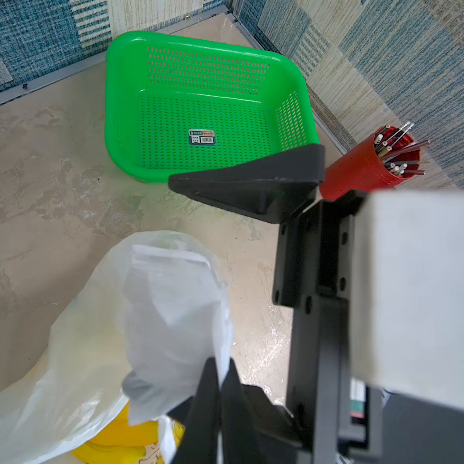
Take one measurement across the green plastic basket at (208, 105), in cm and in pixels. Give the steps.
Actual span ≈ 37.3 cm
Edge pixels: (106, 106), (310, 109)
Apparent span = √((310 − 106)² + (109 − 106)²) = 204 px
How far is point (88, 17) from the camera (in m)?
0.50
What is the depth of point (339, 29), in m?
0.56
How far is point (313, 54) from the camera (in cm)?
64.0
